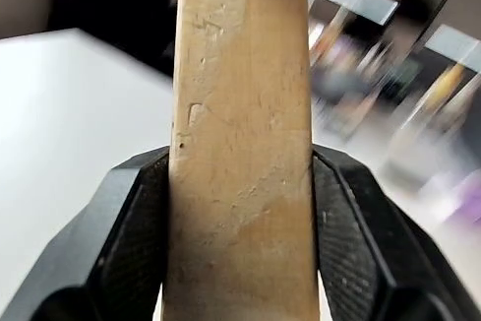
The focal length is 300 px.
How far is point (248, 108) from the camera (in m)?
0.08
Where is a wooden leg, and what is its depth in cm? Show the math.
Location: (241, 113)
Edge pixels: (174, 113), (310, 113)
Apparent size = 310 − 174 = 136 px
Real size ≈ 3.9 cm
Depth = focal length × real size ÷ apparent size = 300 × 3.9 ÷ 136 = 8.6 cm
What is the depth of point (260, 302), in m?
0.08
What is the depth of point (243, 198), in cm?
8.0
